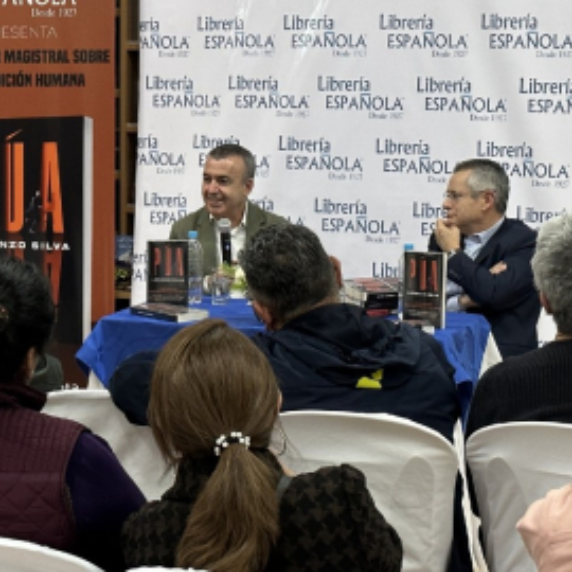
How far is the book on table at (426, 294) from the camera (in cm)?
376.6
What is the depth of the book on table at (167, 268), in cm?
404.7
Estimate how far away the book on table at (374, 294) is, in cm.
398.2
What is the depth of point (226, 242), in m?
4.785
